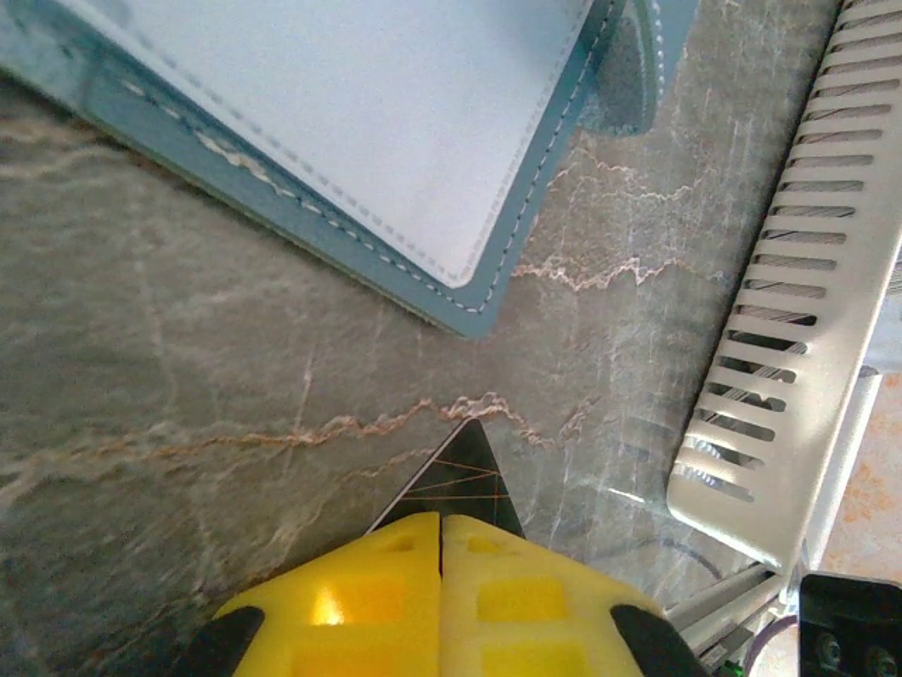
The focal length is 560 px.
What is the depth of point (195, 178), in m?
0.049
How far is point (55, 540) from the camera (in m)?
0.052
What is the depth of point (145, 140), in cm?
4.4
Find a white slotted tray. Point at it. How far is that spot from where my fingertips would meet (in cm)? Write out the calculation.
Where the fingertips would meet: at (451, 545), depth: about 9.4 cm
White slotted tray: at (758, 440), depth: about 16.7 cm
Forward = object depth - fingertip depth = 16.7 - 9.4 = 7.3 cm
Right of the fingertips: about 9.4 cm
Down from the fingertips: about -0.4 cm
Distance = sqrt(forward^2 + right^2 + down^2) = sqrt(7.3^2 + 9.4^2 + (-0.4)^2) = 11.9 cm
